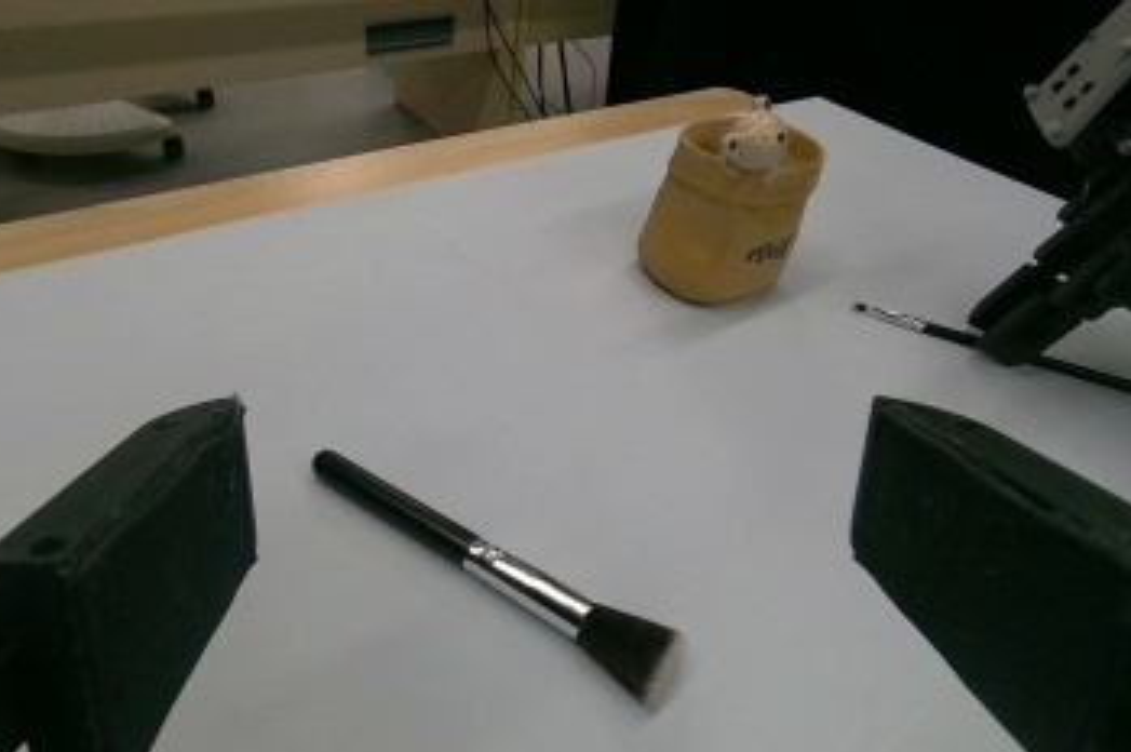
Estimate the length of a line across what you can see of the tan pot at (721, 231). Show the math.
Physical size ≈ 7.4 cm
Opposite edges: (663, 184), (796, 235)
Apparent size = √((796 − 663)² + (235 − 184)²) = 142 px
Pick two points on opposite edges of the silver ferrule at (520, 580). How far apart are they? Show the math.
Physical size ≈ 4.3 cm
Opposite edges: (472, 549), (580, 620)
Apparent size = √((580 − 472)² + (620 − 549)²) = 129 px
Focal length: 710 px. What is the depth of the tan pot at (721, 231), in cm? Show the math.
Depth = focal length × physical size ÷ apparent size = 710 × 7.4 ÷ 142 = 37.0 cm
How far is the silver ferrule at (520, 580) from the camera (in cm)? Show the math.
Depth = focal length × physical size ÷ apparent size = 710 × 4.3 ÷ 129 = 23.7 cm
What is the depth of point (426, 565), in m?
0.25
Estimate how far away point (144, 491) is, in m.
0.07
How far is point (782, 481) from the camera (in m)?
0.29
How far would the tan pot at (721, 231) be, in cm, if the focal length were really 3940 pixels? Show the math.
Depth = focal length × physical size ÷ apparent size = 3940 × 7.4 ÷ 142 = 205.3 cm
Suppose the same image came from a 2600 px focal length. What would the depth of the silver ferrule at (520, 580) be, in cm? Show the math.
Depth = focal length × physical size ÷ apparent size = 2600 × 4.3 ÷ 129 = 86.7 cm
